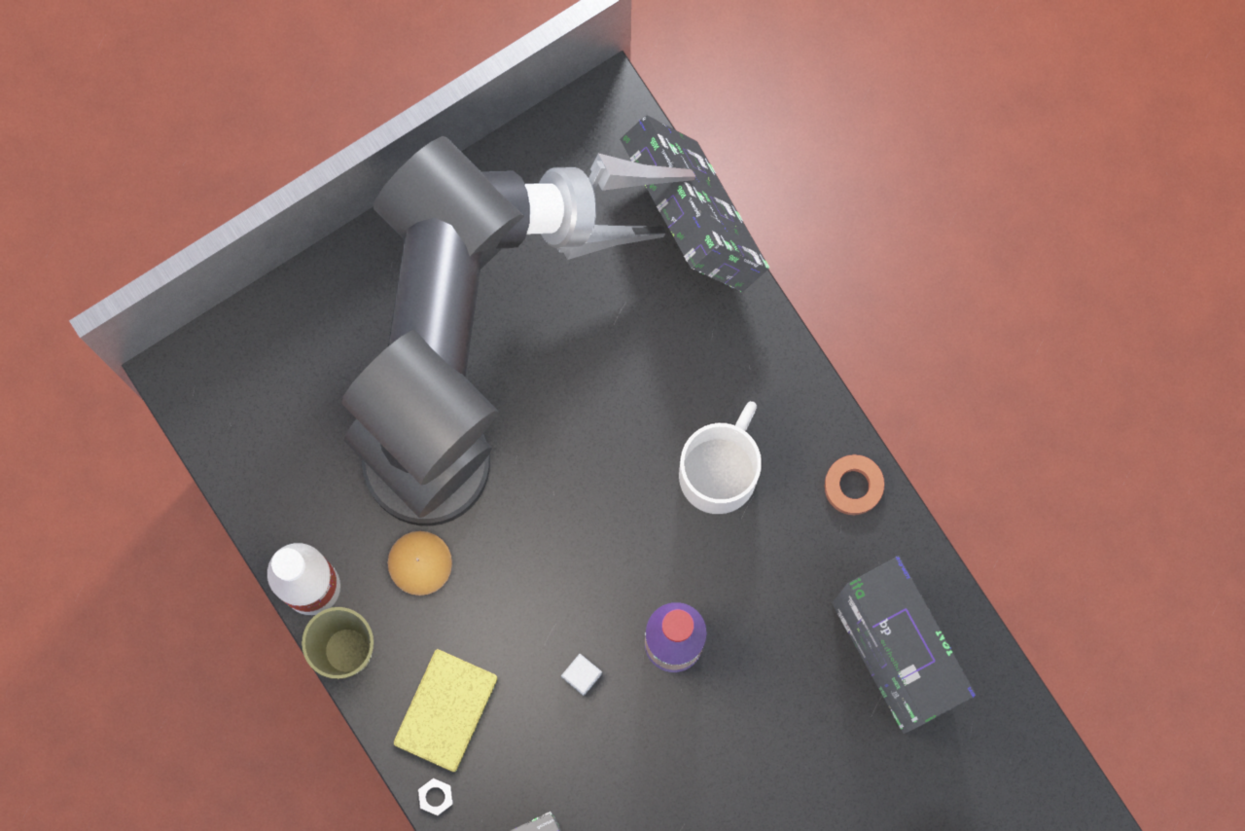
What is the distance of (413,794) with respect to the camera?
313.0 cm

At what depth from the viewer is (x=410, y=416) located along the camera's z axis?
2.83 m

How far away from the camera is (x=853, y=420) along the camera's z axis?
3189 mm

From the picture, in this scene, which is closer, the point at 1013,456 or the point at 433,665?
the point at 433,665

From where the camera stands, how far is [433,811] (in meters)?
3.11

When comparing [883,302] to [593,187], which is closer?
[593,187]

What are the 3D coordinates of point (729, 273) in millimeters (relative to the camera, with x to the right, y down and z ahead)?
(109, -143, 3083)

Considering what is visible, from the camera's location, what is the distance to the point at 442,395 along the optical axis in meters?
2.83

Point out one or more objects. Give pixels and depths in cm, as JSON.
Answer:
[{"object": "box", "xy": [902, 645], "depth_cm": 293.3}]

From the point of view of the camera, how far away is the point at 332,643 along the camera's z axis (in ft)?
10.33

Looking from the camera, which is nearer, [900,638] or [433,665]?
[900,638]

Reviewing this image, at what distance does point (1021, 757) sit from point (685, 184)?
2.239 feet

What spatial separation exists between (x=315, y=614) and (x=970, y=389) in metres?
1.22

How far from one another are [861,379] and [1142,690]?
551 millimetres

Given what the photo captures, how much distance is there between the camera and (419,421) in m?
2.82

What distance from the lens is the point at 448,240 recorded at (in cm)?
291.6

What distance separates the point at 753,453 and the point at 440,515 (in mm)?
328

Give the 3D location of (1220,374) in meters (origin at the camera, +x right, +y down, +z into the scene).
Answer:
(0.796, -0.055, 4.064)
